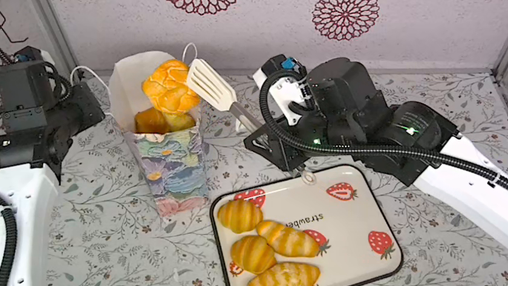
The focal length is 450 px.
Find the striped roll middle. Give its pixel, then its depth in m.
(296, 242), 0.897 m
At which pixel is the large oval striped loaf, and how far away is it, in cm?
(283, 282), 83.2 cm
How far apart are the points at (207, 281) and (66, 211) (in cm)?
35.4
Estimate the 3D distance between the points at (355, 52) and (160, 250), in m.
0.727
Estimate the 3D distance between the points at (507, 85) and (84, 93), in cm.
112.5
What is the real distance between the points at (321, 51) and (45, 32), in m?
0.716
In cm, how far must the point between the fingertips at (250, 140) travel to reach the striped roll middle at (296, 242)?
31.5
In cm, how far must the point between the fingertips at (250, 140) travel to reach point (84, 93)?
26.2
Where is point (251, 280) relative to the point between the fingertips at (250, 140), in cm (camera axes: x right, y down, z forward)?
-0.4, 27.6, 17.4
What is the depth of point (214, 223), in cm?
94.6
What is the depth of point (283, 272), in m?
0.841
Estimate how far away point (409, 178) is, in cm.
49.3
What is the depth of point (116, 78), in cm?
89.3
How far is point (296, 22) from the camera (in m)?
1.167
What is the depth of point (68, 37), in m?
1.182
